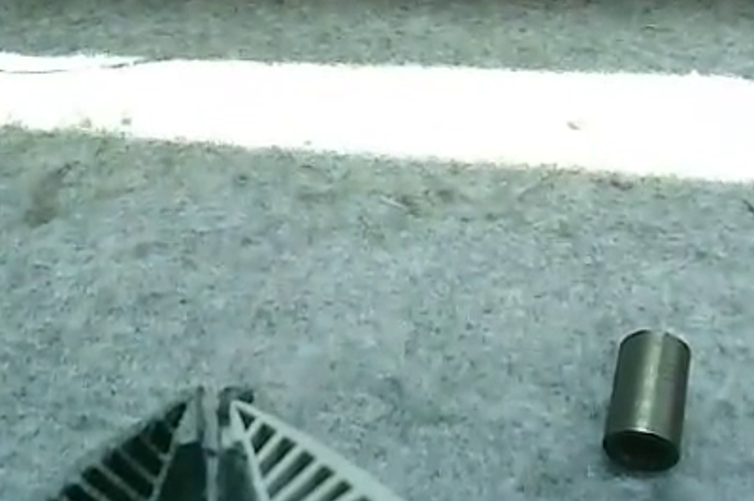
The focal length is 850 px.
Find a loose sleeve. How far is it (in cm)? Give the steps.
Position in the image: (647, 400)
Endpoints: (639, 472), (654, 331)
Size in the image = sqrt((654 - 639)^2 + (472 - 331)^2) = 142 px
True size: about 3.8 cm
Distance = focal length * true size / size in the image = 850 * 3.8 / 142 = 22.7 cm
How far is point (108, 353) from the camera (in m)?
0.239
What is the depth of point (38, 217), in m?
0.270
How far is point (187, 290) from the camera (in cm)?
25.3
